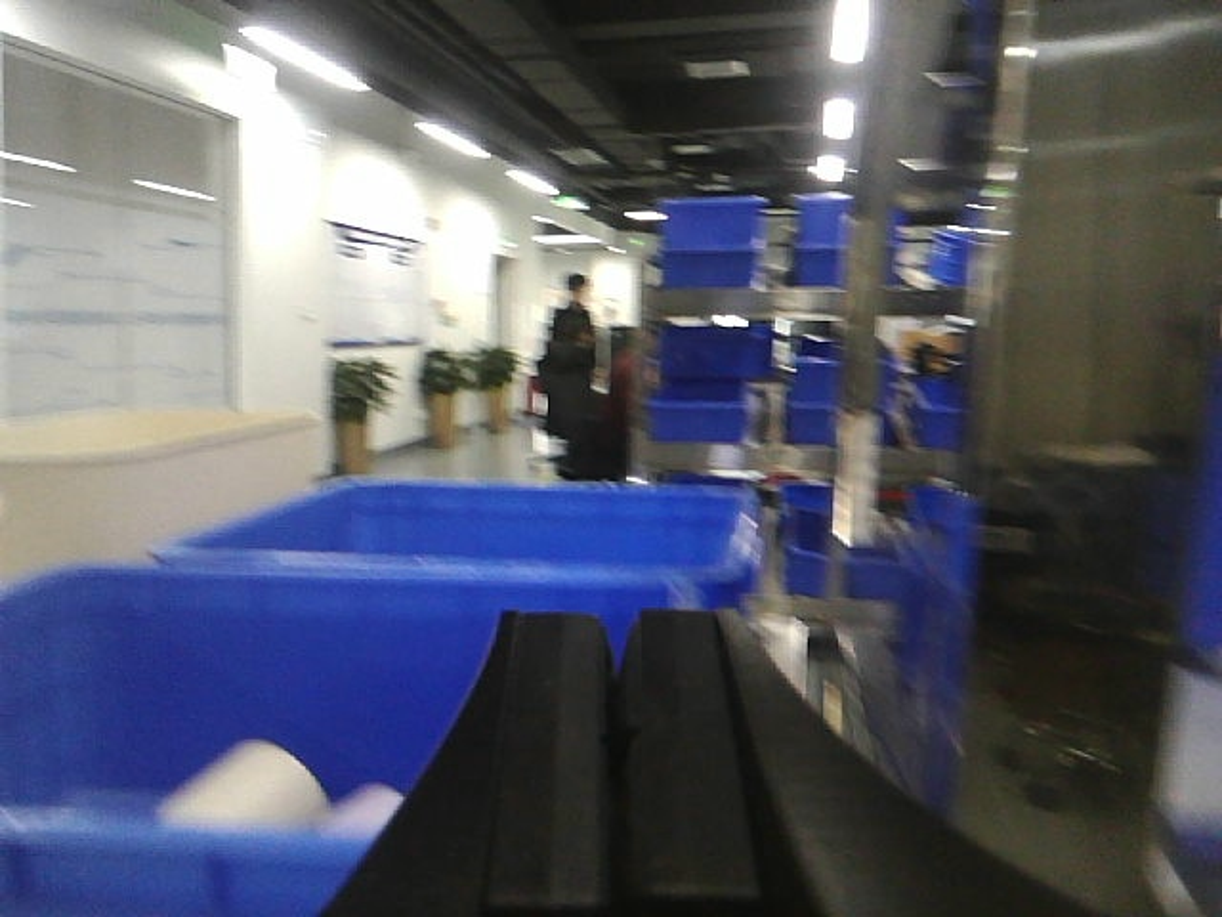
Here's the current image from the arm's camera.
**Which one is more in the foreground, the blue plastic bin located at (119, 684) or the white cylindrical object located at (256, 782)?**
The white cylindrical object

